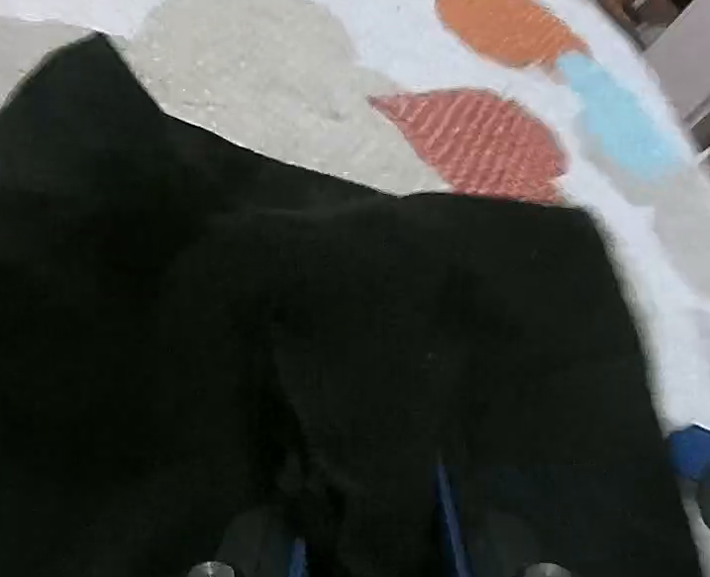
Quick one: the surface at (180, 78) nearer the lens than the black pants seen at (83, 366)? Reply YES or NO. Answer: NO.
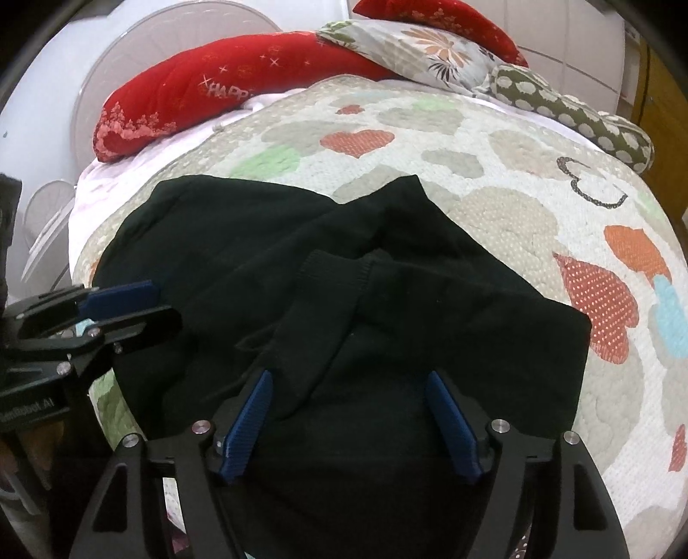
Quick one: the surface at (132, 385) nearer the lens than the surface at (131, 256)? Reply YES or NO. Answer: YES.
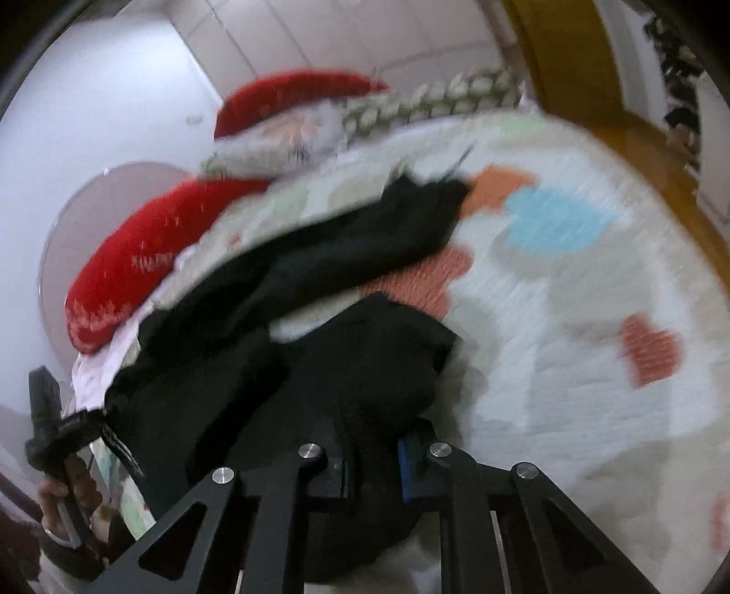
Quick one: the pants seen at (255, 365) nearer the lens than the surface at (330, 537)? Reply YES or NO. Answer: NO.
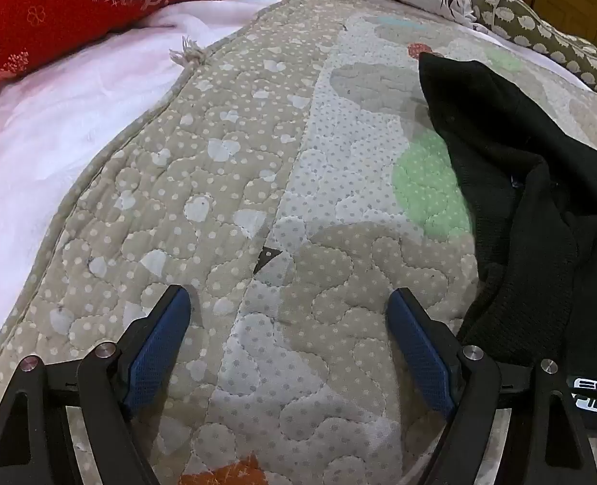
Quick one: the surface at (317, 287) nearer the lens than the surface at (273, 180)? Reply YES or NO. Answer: YES.
